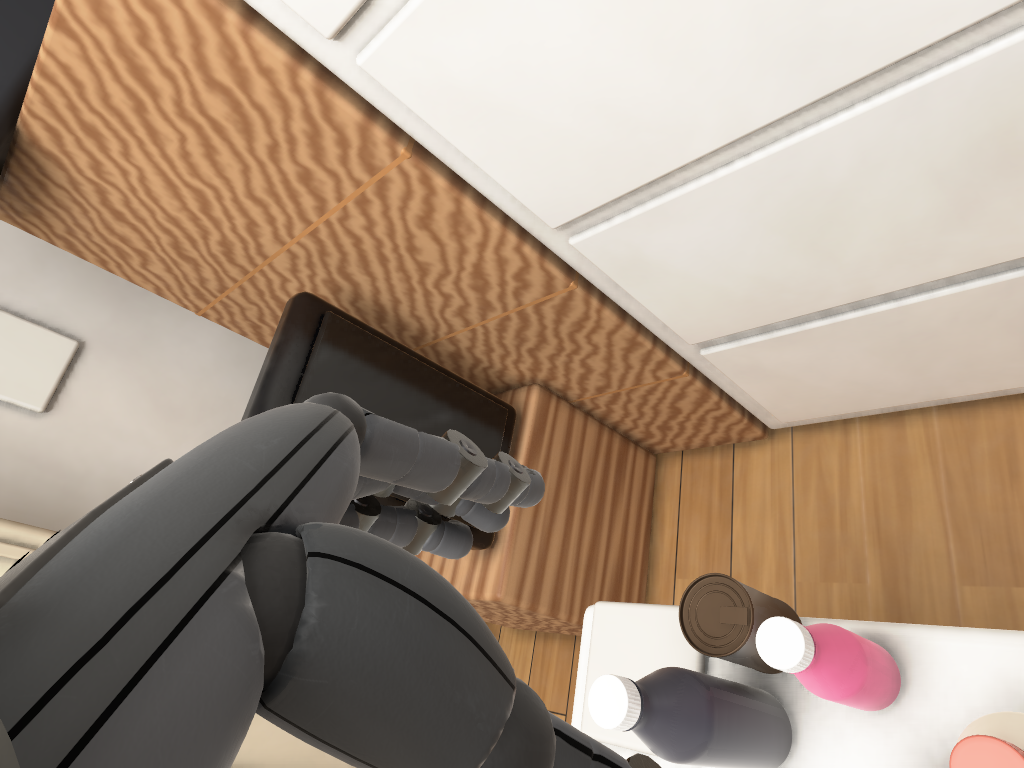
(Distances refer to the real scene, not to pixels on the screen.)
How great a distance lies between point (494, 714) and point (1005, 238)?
3.209 feet

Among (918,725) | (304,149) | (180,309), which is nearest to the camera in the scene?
(918,725)

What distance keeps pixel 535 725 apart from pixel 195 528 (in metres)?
0.053

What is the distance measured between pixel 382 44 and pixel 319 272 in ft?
1.685

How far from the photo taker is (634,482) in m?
1.559

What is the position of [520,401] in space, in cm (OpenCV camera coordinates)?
(1.9, 3.9, 138.9)

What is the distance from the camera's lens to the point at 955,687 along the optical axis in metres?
0.473

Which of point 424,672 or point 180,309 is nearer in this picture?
point 424,672

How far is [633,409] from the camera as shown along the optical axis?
1432 mm

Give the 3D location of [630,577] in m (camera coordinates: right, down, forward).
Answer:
(0.279, 0.456, 1.474)

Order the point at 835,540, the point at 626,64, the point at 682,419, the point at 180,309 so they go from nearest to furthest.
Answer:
the point at 626,64 < the point at 835,540 < the point at 682,419 < the point at 180,309

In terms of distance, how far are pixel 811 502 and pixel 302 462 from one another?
4.666 ft

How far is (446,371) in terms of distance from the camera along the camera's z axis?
1.243m

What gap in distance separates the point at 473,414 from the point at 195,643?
1187 mm

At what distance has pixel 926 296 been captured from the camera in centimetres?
92.5

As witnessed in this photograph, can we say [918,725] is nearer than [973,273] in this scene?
Yes

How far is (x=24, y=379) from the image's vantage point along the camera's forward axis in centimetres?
133.3

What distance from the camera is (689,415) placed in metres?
1.409

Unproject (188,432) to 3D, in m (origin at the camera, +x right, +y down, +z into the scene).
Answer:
(-0.806, 0.121, 1.559)

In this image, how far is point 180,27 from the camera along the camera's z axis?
714 millimetres

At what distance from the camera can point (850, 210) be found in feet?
2.617

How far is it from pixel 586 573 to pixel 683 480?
0.379m

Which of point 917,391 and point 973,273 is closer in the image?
point 973,273
